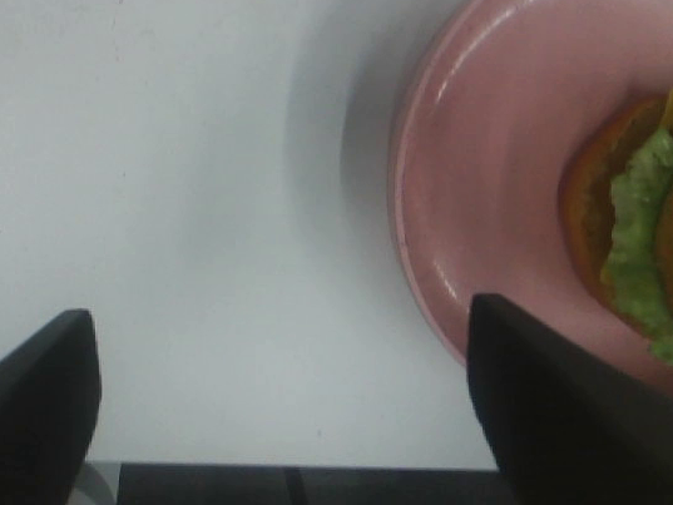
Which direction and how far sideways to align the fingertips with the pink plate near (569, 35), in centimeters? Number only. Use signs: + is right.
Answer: 12.7
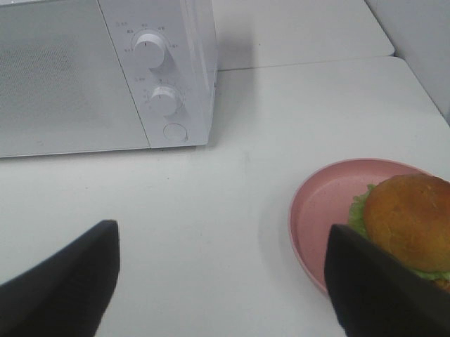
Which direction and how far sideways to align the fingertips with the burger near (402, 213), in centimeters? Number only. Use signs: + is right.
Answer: 16.3
